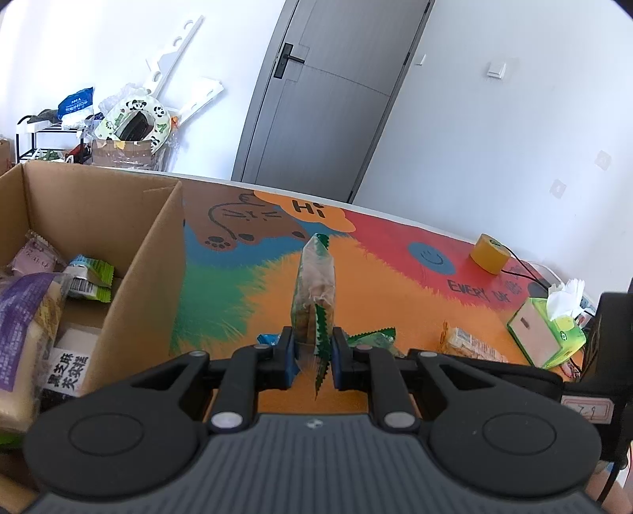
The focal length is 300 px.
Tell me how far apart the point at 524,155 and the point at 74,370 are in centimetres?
118.2

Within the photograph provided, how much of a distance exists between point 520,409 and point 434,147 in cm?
146.8

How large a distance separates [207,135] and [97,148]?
0.68 metres

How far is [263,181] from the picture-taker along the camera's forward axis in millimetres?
1864

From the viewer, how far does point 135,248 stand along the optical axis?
194 millimetres

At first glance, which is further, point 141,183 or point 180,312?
point 180,312

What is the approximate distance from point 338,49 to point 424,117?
66.4 cm

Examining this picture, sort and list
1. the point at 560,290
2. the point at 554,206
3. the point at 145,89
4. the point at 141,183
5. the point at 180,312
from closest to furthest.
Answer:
the point at 141,183 < the point at 180,312 < the point at 560,290 < the point at 554,206 < the point at 145,89

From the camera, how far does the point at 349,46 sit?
4.616ft

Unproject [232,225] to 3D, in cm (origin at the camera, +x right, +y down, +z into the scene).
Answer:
(-9.9, -4.8, 34.8)

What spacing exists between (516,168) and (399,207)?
74.4 cm

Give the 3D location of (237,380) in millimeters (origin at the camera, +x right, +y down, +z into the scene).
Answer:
(-22, 33, 78)

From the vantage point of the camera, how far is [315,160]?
1.85 metres

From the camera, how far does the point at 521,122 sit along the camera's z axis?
0.79m

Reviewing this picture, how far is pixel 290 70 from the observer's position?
4.758 ft

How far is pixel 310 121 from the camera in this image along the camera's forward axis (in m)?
1.68

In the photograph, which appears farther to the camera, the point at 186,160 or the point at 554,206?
the point at 186,160

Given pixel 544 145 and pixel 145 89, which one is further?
pixel 145 89

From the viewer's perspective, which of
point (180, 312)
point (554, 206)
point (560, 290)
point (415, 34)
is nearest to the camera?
point (180, 312)

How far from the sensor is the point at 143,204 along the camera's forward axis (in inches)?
6.94

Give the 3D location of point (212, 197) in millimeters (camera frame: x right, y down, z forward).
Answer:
(-141, -93, 388)

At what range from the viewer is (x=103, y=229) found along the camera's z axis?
0.18 m

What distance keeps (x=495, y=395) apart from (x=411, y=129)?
168.5 centimetres
